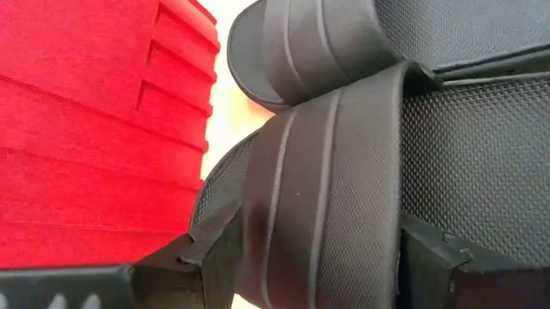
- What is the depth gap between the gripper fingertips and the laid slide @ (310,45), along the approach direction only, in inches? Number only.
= 1.4
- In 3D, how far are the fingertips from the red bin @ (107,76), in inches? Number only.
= 5.6
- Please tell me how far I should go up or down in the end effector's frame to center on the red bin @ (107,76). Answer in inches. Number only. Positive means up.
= 1.8
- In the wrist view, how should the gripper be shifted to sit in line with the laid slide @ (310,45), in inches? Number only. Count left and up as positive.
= [-0.2, 2.4]
